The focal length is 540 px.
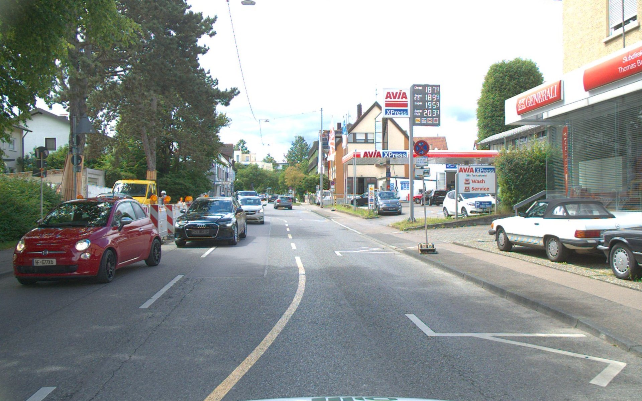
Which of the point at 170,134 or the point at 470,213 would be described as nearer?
the point at 470,213

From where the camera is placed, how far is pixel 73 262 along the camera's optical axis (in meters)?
9.21

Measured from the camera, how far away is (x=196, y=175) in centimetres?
5317

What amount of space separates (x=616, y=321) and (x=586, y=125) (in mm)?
10602

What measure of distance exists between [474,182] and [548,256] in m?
12.5

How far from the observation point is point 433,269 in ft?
39.3

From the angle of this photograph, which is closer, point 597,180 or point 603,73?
point 603,73

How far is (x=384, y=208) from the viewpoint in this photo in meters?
35.5

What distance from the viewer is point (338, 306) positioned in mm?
7565

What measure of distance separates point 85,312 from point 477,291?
604cm

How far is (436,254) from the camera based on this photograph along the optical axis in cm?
1380

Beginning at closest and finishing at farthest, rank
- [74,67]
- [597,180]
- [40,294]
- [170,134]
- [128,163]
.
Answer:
[40,294], [597,180], [74,67], [128,163], [170,134]

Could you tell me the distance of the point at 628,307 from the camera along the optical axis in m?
7.14

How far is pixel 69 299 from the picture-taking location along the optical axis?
8.06 m

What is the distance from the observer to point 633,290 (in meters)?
8.32

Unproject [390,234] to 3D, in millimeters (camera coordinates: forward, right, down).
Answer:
(22209, 2632, 1448)

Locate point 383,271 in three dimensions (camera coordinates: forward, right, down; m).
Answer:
(11.16, 1.18, 1.47)

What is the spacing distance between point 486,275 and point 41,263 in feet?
26.0

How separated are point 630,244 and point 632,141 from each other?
5169mm

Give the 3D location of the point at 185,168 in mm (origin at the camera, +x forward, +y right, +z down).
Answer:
(52246, -13626, -2667)

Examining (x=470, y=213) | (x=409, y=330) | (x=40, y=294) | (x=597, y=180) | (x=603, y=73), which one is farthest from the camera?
(x=470, y=213)

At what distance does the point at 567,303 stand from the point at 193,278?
619cm
